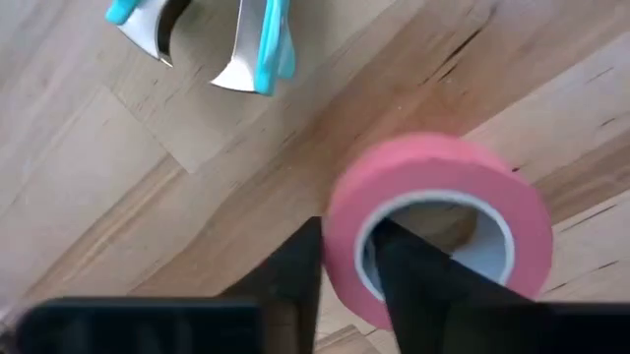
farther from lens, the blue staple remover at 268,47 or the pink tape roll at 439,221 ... pink tape roll
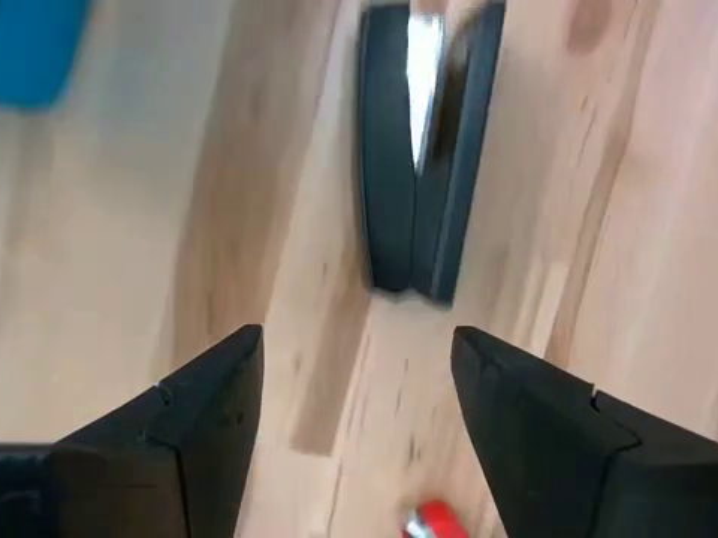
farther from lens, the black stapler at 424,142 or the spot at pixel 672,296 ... spot at pixel 672,296
